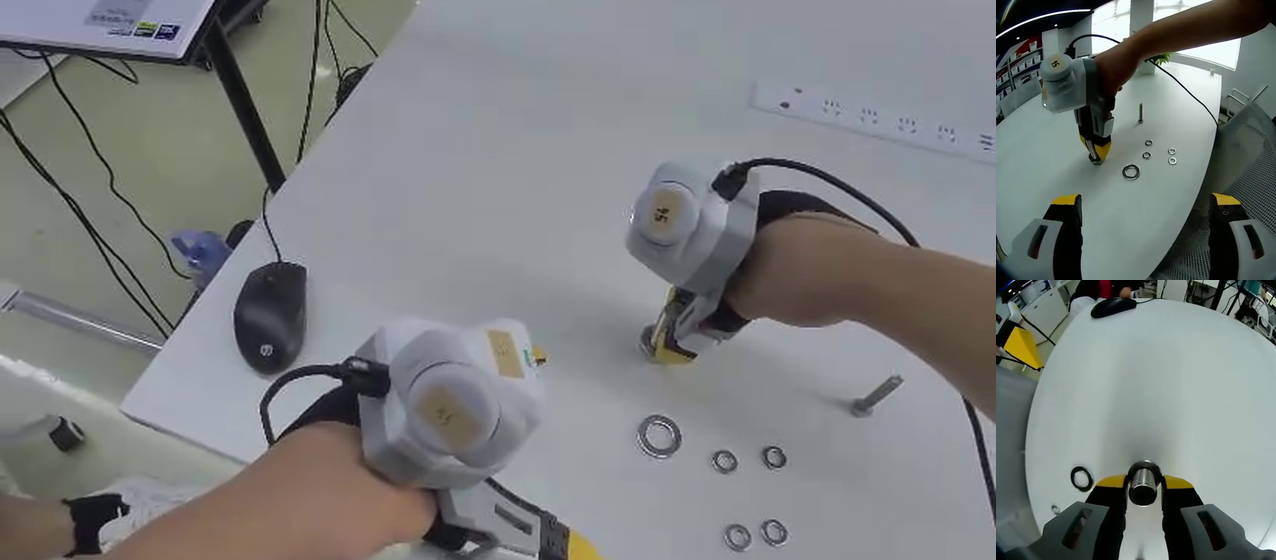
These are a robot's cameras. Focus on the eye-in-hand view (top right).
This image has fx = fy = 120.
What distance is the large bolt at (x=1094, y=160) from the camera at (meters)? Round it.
0.24

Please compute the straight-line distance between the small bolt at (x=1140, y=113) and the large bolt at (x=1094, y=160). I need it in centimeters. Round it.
18

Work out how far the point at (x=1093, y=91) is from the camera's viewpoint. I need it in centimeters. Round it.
14

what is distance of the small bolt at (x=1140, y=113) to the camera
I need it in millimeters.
340

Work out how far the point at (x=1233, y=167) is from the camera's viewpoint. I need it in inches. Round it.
7

